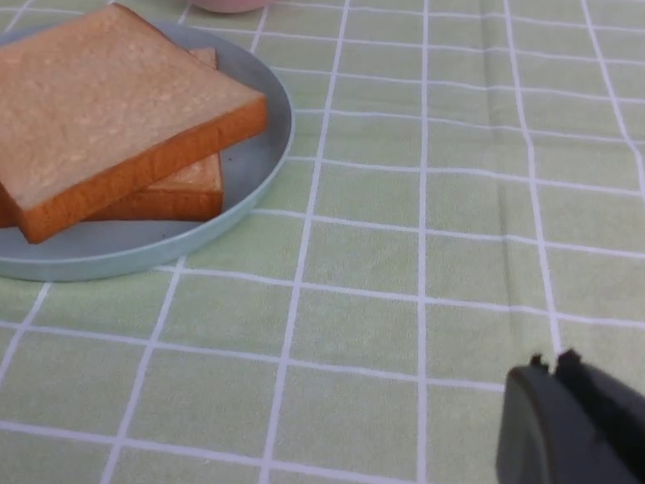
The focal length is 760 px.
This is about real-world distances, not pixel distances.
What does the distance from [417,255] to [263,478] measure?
116mm

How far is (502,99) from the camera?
1.294 ft

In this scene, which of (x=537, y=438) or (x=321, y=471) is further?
(x=321, y=471)

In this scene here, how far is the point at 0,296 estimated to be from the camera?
28.0 cm

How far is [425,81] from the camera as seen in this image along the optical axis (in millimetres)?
405

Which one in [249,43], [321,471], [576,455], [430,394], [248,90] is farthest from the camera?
[249,43]

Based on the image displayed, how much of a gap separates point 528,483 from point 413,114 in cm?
30.7

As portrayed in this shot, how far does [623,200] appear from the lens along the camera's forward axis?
340 mm

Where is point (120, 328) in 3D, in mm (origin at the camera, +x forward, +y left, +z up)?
(272, 74, -32)

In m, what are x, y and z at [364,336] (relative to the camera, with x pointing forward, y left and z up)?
(0.277, -0.015, -0.034)

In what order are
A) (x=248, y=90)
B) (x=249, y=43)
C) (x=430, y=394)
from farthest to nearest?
1. (x=249, y=43)
2. (x=248, y=90)
3. (x=430, y=394)

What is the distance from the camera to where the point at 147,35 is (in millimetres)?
358

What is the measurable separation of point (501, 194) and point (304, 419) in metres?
0.14

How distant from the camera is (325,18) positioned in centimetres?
45.3

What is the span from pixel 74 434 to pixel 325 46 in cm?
26.9

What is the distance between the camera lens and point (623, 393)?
102mm

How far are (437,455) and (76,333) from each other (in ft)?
0.43

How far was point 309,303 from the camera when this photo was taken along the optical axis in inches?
11.26

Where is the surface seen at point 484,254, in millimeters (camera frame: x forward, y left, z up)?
(311, -64, -5)

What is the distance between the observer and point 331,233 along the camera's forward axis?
1.035ft

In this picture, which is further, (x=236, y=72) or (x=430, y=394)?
(x=236, y=72)

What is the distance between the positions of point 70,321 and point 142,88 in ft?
0.36
